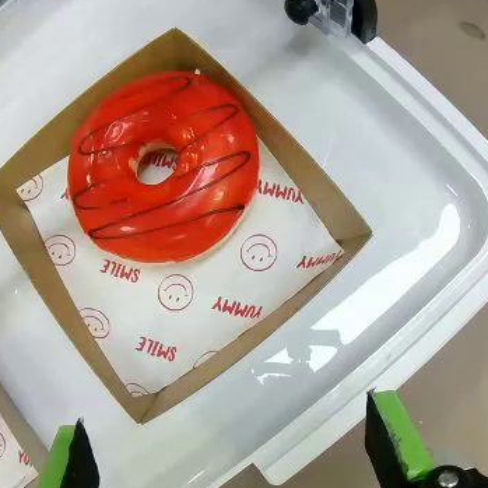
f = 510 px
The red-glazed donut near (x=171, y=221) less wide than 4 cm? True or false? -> false
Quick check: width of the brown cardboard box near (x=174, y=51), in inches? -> 5.5 in
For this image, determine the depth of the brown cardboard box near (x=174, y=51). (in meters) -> 0.241 m
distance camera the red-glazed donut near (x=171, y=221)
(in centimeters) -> 21.8 cm
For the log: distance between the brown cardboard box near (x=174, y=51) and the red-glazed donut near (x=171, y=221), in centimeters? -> 9.2 cm
